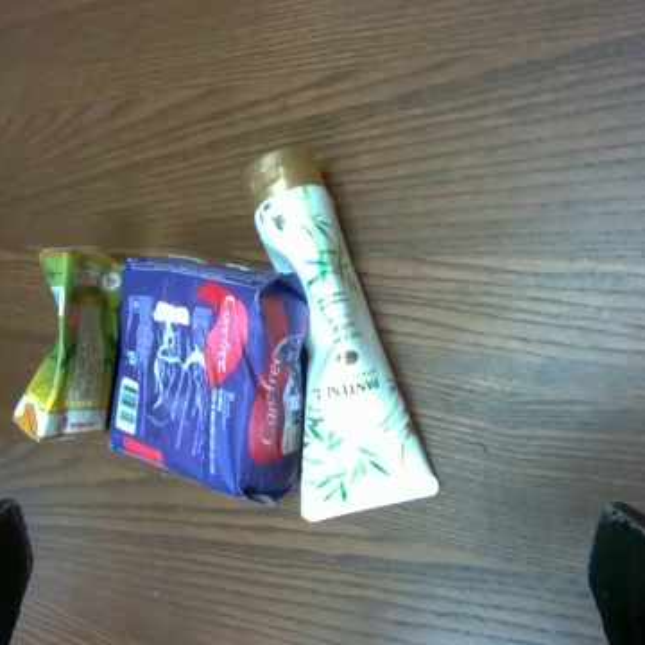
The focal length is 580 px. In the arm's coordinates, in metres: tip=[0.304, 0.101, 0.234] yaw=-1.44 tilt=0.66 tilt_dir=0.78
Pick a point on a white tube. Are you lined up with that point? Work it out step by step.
White tube: pixel (366, 459)
Going straight down, the gripper lands at: (500, 418)
Gap right in the image ≈ -0.066 m
Gap up in the image ≈ -0.023 m
Image right, in the arm's axes = (cos(yaw), sin(yaw)) = (cos(-1.44), sin(-1.44)) = (0.130, -0.991)
Image up, in the arm's axes = (-sin(yaw), cos(yaw)) = (0.991, 0.130)
Move = gap right × image right + gap up × image up = -0.066 × (0.130, -0.991) + (-0.023) × (0.991, 0.130) = (-0.031, 0.062) m
Target = tip + move = (0.304, 0.101) + (-0.031, 0.062) = (0.273, 0.163) m
Distance to move = √((-0.031)² + 0.062²) = 0.069 m
Lined up (within 0.02 m)? 0.069 ≥ 0.02, so no
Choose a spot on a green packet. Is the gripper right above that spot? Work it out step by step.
Green packet: pixel (63, 409)
Going straight down, the gripper lands at: (500, 418)
Gap right in the image ≈ -0.281 m
Gap up in the image ≈ -0.003 m
Image right, in the arm's axes = (cos(yaw), sin(yaw)) = (cos(-1.44), sin(-1.44)) = (0.130, -0.991)
Image up, in the arm's axes = (-sin(yaw), cos(yaw)) = (0.991, 0.130)
Move = gap right × image right + gap up × image up = -0.281 × (0.130, -0.991) + (-0.003) × (0.991, 0.130) = (-0.040, 0.278) m
Target = tip + move = (0.304, 0.101) + (-0.040, 0.278) = (0.264, 0.379) m
Distance to move = √((-0.040)² + 0.278²) = 0.281 m
Lined up (within 0.02 m)? 0.281 ≥ 0.02, so no
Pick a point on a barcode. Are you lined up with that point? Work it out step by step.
Barcode: pixel (129, 391)
Going straight down, the gripper lands at: (500, 418)
Gap right in the image ≈ -0.210 m
Gap up in the image ≈ 0.012 m
Image right, in the arm's axes = (cos(yaw), sin(yaw)) = (cos(-1.44), sin(-1.44)) = (0.130, -0.991)
Image up, in the arm's axes = (-sin(yaw), cos(yaw)) = (0.991, 0.130)
Move = gap right × image right + gap up × image up = -0.210 × (0.130, -0.991) + 0.012 × (0.991, 0.130) = (-0.015, 0.210) m
Target = tip + move = (0.304, 0.101) + (-0.015, 0.210) = (0.289, 0.311) m
Distance to move = √((-0.015)² + 0.210²) = 0.211 m
Lined up (within 0.02 m)? 0.211 ≥ 0.02, so no
